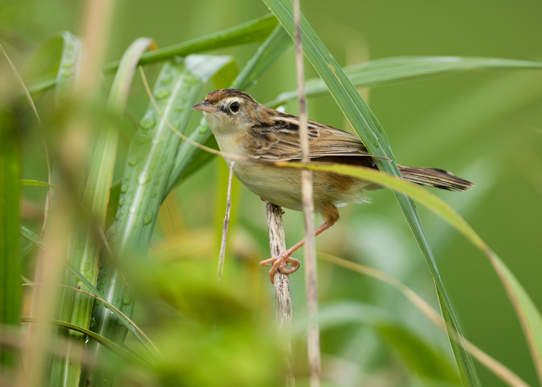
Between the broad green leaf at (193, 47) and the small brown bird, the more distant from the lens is the small brown bird.
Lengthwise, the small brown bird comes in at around 11.6 cm.
